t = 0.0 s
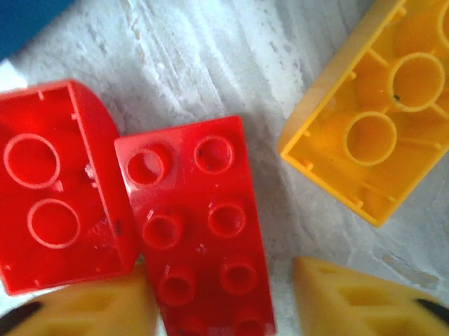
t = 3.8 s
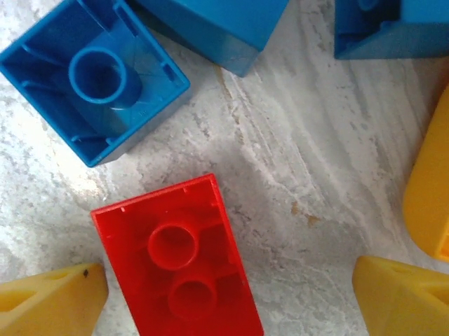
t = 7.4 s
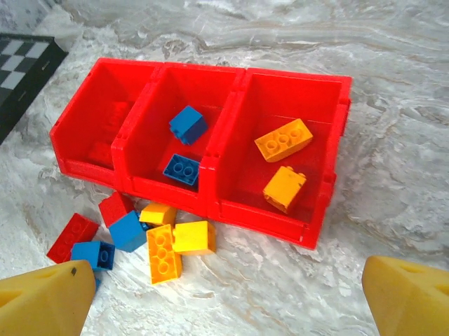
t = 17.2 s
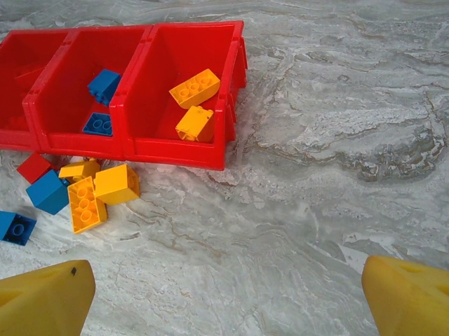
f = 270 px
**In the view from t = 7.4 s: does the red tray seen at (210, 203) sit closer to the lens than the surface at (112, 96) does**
Yes.

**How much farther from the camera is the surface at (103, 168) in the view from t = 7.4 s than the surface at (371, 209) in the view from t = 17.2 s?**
8.7 cm.

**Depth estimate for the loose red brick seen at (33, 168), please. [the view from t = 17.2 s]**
Approximately 33.8 cm.

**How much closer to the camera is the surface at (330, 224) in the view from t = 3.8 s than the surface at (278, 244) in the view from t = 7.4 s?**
21.3 cm.

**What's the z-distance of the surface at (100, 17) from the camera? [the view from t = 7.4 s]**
Approximately 62.4 cm.

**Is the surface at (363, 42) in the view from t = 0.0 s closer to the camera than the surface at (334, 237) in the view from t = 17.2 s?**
Yes.

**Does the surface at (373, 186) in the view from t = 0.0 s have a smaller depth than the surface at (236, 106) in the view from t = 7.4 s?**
Yes.

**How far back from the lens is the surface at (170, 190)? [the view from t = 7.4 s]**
Approximately 32.0 cm.

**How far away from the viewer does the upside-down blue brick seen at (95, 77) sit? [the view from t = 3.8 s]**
Approximately 7.1 cm.

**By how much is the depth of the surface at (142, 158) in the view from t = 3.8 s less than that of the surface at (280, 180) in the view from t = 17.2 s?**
22.0 cm.

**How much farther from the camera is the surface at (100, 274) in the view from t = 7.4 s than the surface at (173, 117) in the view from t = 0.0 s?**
26.3 cm.

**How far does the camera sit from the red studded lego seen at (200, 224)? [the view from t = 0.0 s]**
Approximately 6.8 cm.

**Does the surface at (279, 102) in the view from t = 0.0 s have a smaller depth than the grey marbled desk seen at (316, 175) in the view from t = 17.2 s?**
Yes.

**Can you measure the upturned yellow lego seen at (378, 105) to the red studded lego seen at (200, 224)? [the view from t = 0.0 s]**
Approximately 5.3 cm.

